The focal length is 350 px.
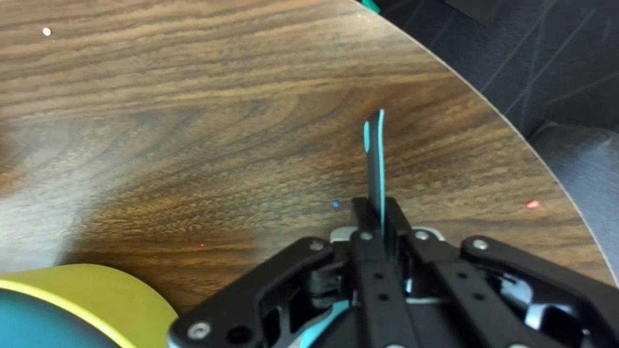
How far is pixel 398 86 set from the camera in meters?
0.176

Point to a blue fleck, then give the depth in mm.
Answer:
[336, 204], 197 mm

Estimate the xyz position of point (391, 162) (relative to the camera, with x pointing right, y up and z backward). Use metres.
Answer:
(0.042, 0.007, -0.188)

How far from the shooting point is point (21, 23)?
0.191 m

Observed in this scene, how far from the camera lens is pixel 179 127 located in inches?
7.76

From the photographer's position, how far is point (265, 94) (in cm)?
18.6

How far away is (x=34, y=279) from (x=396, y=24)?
1140mm

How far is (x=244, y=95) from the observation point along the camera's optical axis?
18.7 cm

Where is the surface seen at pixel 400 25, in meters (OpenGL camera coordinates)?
(0.274, 0.469, -1.103)

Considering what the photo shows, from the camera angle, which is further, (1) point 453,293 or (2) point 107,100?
(2) point 107,100

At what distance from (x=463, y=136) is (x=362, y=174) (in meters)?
0.054

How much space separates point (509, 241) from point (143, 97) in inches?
8.44

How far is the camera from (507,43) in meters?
1.071

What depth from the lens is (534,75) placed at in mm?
1085

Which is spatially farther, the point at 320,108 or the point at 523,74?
the point at 523,74

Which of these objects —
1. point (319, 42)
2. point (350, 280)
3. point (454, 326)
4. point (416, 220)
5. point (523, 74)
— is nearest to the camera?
point (454, 326)

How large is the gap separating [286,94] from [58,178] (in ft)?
0.496

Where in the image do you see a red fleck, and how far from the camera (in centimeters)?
(532, 204), 18.5 centimeters

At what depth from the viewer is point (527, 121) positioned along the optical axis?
112.4 centimetres
